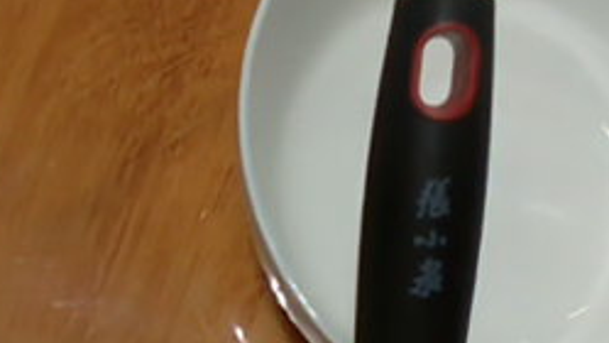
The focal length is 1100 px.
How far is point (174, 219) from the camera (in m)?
0.385
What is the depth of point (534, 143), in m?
0.378
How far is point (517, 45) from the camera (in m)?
0.381
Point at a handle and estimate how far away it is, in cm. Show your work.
Location: (421, 221)
Edge pixels: (357, 315), (464, 326)
Span in the image = √((464 − 357)² + (326 − 315)²) = 108 px
True span ≈ 2.3 cm
Distance = focal length × true span ÷ span in the image = 1100 × 2.3 ÷ 108 = 23.4 cm
